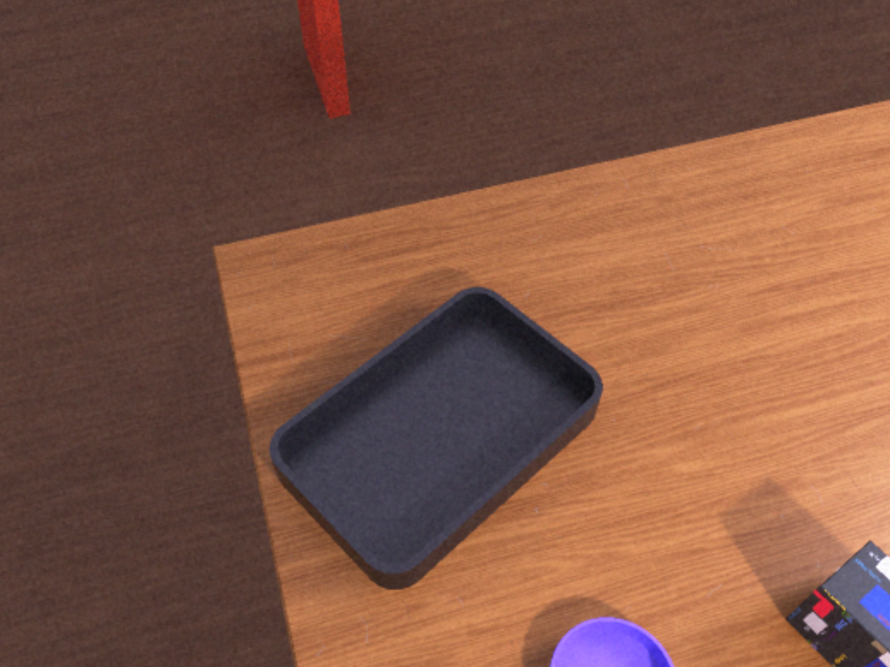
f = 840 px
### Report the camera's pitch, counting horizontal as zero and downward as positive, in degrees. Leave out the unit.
53

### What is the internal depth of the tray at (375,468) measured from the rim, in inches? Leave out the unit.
0.9

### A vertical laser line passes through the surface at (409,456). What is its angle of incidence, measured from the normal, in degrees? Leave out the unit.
0

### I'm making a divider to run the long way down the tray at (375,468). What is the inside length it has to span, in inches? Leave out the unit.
7.6

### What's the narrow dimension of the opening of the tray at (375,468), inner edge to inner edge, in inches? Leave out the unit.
4.7

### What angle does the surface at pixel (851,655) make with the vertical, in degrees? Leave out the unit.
0

